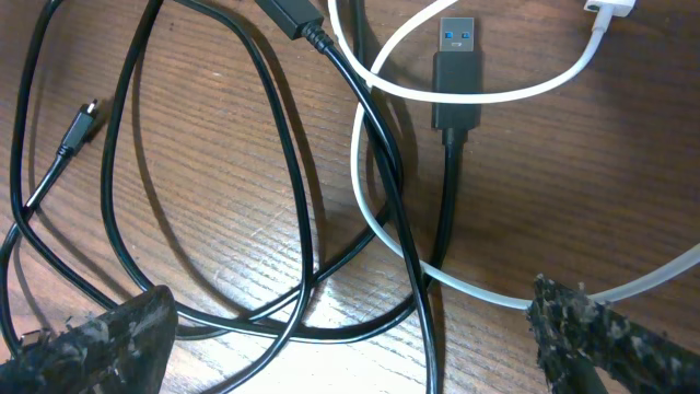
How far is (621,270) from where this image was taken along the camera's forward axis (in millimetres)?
116

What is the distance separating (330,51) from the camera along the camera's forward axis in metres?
0.136

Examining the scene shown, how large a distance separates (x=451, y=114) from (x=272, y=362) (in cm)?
12.2

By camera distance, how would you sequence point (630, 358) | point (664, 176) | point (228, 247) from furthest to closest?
1. point (228, 247)
2. point (664, 176)
3. point (630, 358)

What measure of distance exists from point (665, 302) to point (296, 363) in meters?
0.131

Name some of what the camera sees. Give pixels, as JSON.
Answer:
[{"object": "white cord", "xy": [525, 92]}]

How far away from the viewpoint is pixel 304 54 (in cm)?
15.2

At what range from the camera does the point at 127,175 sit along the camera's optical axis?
175 mm

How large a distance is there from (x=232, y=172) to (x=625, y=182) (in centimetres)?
14.9

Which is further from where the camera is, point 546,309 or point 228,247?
point 228,247

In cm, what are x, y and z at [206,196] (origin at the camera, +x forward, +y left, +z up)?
(16.1, 6.4, 0.0)

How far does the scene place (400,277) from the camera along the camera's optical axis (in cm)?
13.5

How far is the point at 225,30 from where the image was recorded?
0.164 m

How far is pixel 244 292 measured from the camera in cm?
15.3

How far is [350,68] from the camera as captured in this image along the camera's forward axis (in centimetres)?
13.5

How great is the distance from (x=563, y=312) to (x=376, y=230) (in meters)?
0.066

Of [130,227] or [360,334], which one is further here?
[130,227]

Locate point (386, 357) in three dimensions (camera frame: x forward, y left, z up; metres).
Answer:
(0.135, -0.015, -0.062)
